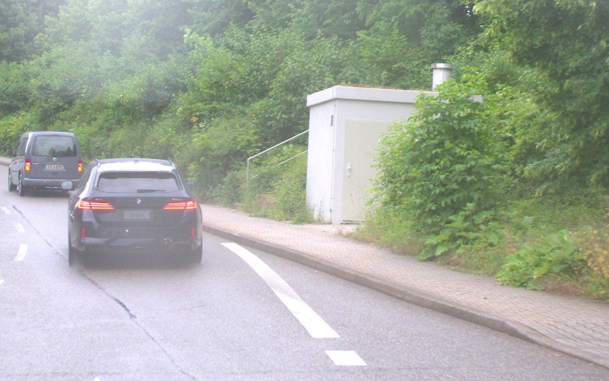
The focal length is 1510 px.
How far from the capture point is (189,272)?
20291 mm

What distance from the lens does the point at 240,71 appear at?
141ft

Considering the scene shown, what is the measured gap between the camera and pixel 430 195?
71.6ft

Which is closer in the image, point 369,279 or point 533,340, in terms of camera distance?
point 533,340

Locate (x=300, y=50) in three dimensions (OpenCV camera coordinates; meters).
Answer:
(-0.11, -3.70, 40.11)

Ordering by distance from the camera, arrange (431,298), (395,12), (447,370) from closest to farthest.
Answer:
(447,370)
(431,298)
(395,12)

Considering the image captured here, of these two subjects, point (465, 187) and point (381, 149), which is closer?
point (465, 187)

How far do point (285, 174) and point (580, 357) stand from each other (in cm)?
2232

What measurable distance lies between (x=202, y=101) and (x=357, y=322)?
29.5 m

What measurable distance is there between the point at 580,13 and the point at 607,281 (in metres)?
4.44

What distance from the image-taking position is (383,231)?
25.0 metres

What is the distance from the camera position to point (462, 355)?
41.4 ft

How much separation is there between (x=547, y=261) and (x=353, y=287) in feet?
7.71

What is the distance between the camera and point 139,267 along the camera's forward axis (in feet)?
66.9

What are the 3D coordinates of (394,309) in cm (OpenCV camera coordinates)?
(96, 125, 1601)

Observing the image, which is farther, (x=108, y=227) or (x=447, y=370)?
(x=108, y=227)

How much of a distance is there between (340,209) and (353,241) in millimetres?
6295

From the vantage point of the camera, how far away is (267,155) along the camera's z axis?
3573 cm

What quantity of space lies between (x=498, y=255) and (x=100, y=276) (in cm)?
532

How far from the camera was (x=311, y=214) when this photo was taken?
100.0 feet

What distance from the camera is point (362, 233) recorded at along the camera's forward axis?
26.2 metres

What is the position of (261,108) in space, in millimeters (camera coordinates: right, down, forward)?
(-1155, -2206, 40685)

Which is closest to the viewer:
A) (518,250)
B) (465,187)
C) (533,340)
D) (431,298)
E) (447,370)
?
(447,370)
